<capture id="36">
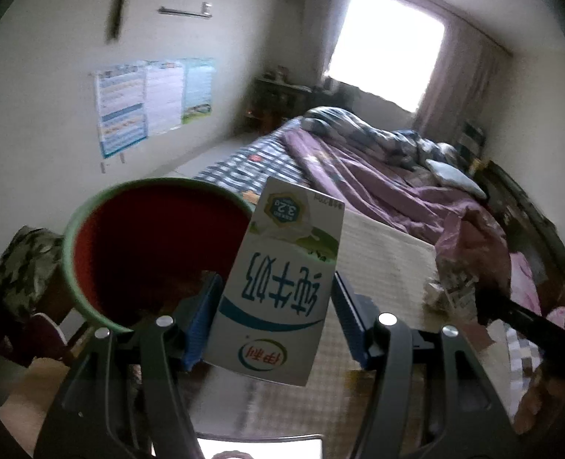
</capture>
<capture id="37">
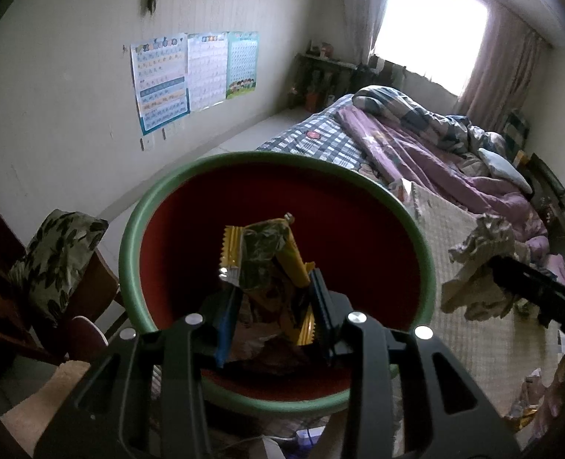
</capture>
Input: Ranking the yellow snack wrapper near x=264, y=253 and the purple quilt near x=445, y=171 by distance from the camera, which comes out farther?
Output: the purple quilt
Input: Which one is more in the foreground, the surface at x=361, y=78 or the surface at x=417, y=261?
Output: the surface at x=417, y=261
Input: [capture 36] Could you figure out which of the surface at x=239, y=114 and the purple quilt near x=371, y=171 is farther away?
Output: the surface at x=239, y=114
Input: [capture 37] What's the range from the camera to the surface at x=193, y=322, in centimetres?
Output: around 7.5 cm
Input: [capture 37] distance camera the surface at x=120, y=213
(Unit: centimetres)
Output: around 120.8 cm
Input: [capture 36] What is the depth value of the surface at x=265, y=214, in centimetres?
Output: around 11.6 cm
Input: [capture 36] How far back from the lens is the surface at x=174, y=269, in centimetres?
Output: around 36.2 cm
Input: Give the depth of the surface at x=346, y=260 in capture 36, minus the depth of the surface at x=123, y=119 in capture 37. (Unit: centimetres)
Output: -57.8 cm
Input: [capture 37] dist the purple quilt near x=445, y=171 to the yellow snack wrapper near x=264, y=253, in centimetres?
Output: around 125.1 cm
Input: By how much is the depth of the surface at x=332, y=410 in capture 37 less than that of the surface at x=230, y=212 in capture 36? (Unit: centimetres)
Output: 21.0 cm
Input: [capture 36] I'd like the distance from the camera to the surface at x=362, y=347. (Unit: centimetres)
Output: around 6.9 cm
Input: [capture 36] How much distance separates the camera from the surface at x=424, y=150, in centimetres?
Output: around 147.8 cm
